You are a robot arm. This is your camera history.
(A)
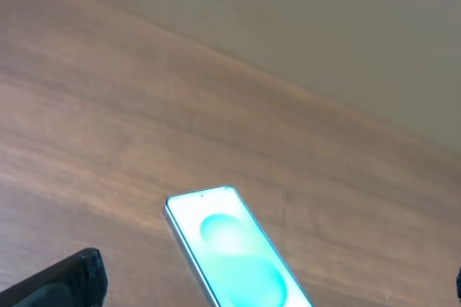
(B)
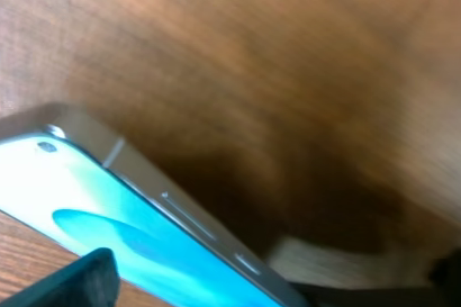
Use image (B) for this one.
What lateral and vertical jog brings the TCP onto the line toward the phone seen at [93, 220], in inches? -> Jog 1.9in to the left and 0.5in up.
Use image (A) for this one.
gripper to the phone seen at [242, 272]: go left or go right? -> Left for the phone seen at [242, 272].
